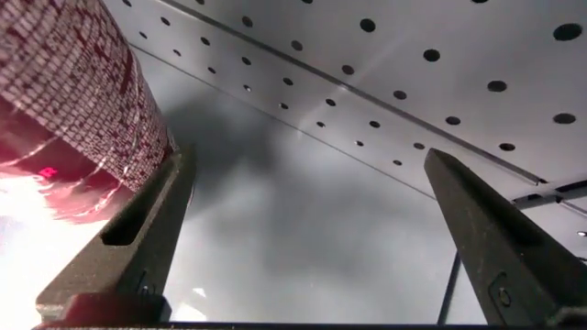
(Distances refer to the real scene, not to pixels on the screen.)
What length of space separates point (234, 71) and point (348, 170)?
0.10m

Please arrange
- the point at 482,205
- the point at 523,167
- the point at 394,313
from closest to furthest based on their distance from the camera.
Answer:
the point at 482,205
the point at 523,167
the point at 394,313

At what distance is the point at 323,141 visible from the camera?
8.01 inches

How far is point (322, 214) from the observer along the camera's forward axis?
0.19 meters

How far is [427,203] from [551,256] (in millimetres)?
130

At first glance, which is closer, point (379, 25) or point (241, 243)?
point (379, 25)

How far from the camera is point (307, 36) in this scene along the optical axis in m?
0.13

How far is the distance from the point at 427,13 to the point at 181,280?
174 mm

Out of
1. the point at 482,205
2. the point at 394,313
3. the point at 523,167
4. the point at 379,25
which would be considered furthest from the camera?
the point at 394,313

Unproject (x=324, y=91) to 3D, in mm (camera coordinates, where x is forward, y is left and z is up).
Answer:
(159, -17, 39)

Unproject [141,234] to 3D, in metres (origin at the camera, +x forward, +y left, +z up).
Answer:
(0.078, 0.039, -0.018)

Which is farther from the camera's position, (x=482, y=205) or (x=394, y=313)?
(x=394, y=313)

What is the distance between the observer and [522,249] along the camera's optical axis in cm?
7.5

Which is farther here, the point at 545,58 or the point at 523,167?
the point at 523,167

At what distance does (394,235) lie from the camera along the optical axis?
19.2 centimetres

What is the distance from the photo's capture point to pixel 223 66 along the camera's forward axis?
182mm

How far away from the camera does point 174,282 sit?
17.0 cm

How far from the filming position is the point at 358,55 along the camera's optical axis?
0.13 metres

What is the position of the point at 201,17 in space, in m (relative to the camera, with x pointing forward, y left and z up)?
(0.154, 0.047, 0.076)

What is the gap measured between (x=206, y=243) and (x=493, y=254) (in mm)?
144

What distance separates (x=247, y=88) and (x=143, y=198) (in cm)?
12.0

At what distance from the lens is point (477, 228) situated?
89mm

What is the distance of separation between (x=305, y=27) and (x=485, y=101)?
79 millimetres
